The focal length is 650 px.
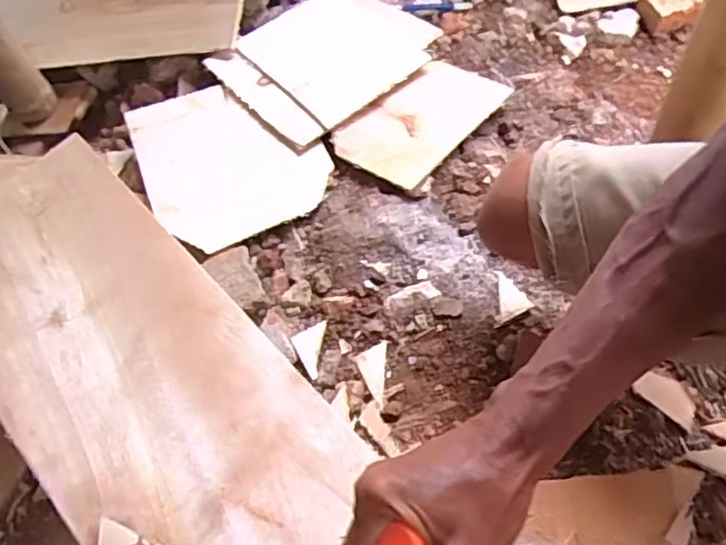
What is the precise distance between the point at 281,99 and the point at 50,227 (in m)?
0.330

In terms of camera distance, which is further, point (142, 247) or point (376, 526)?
point (142, 247)

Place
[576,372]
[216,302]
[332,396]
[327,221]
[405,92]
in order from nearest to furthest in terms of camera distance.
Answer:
[576,372] → [216,302] → [332,396] → [327,221] → [405,92]

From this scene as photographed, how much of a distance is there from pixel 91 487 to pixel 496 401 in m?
0.343

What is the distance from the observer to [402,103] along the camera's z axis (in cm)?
82.2

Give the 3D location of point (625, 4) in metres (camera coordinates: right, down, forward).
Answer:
(0.411, -0.420, 1.018)

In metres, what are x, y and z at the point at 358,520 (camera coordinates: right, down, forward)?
(-0.002, 0.129, 0.338)

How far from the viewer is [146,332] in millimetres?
579

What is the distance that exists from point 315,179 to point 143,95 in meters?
0.316

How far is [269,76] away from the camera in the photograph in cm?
84.0

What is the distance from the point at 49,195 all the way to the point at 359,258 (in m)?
0.324

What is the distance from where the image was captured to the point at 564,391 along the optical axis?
0.331 metres

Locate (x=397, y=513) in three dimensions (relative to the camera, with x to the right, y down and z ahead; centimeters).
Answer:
(1.7, 12.0, 32.5)

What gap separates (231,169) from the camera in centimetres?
78.6

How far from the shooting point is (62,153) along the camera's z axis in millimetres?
677

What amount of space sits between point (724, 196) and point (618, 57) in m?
0.744

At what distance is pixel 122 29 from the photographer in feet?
2.954

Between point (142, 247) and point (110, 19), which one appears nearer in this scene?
point (142, 247)

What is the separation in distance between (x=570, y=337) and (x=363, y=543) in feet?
0.499

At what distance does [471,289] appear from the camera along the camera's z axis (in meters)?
0.693

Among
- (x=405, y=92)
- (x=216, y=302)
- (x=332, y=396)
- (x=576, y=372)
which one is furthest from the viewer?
(x=405, y=92)

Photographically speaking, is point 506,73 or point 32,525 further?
point 506,73

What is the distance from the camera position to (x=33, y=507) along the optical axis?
63.6 cm
